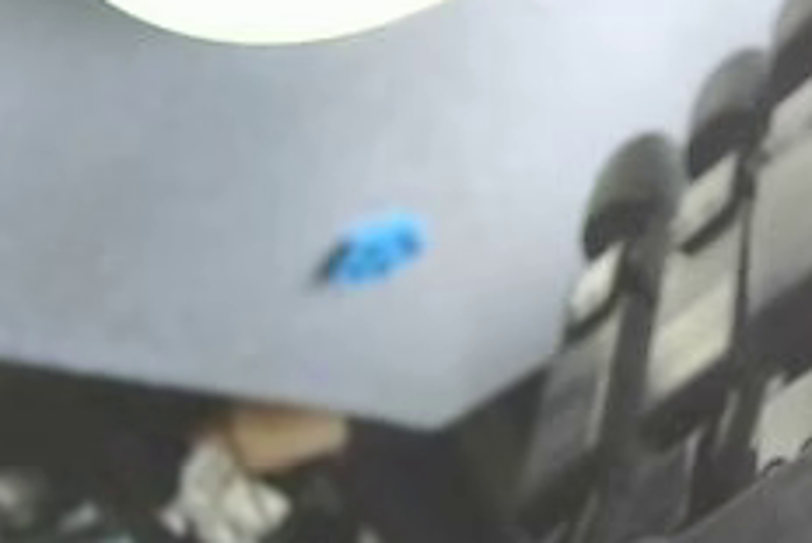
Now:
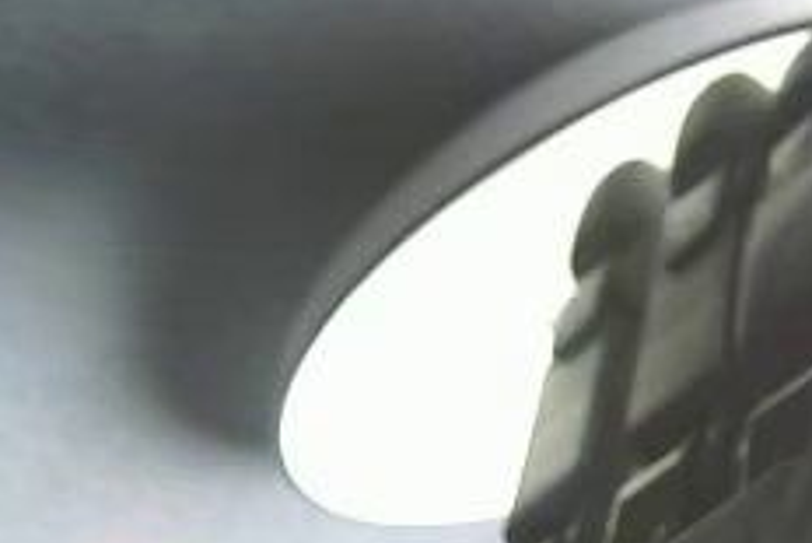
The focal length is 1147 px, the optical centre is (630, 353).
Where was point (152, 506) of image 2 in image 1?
out of view
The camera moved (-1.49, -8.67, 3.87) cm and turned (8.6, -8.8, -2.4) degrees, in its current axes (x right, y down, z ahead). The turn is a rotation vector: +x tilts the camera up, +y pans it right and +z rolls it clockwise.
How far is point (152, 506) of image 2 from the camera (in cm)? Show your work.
In image 1: out of view, so can't triangulate
Depth: about 29.4 cm
